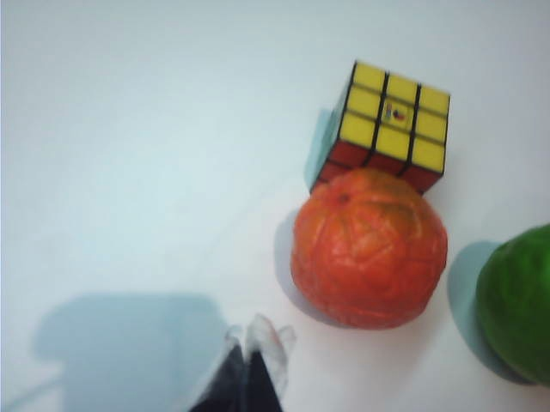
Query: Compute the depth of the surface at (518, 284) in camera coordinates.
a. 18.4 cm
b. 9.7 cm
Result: a
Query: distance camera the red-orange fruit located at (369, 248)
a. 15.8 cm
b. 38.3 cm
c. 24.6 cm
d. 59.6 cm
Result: a
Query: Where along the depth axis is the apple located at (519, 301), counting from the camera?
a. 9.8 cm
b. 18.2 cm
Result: b
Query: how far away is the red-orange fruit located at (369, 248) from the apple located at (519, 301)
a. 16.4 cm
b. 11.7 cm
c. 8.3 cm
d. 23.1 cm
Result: c
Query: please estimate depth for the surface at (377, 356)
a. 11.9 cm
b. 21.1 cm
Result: b
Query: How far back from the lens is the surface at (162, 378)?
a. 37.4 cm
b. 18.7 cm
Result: b
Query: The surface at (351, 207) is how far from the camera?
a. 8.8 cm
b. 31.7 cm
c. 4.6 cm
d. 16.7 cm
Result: d
